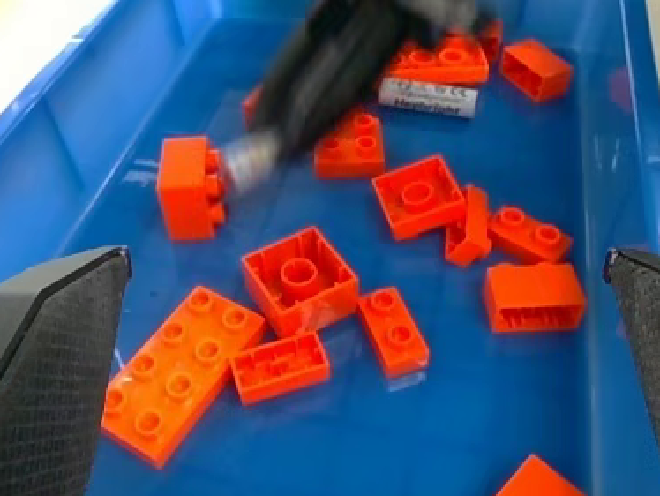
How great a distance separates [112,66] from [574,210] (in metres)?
0.20

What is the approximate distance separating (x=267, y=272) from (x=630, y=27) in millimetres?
178

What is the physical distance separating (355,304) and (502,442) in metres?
0.07

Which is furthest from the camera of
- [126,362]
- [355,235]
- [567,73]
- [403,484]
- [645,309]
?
[567,73]

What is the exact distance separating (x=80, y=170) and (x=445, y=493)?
0.609 feet

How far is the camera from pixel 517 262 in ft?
0.86

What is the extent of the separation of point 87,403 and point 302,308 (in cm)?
14.9

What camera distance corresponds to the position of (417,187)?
0.27 meters

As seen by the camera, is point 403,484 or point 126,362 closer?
point 403,484

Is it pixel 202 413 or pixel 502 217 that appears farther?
pixel 502 217

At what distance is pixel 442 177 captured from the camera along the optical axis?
277 millimetres

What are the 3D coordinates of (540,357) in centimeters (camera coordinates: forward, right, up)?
(23.7, 7.1, -3.7)

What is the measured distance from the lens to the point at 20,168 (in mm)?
243

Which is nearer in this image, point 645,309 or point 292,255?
point 645,309

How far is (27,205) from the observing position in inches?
9.78

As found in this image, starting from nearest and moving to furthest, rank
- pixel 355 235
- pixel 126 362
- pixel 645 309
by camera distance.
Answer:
1. pixel 645 309
2. pixel 126 362
3. pixel 355 235

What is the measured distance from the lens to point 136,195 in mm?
294

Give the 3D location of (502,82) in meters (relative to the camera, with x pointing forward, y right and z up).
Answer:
(0.341, 0.084, 0.082)

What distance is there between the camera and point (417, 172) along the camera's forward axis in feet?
0.92

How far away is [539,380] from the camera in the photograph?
0.23m

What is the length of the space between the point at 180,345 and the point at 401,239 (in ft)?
0.31

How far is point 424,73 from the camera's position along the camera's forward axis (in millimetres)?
330

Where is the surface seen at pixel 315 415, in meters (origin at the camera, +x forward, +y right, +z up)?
(0.226, -0.005, -0.054)
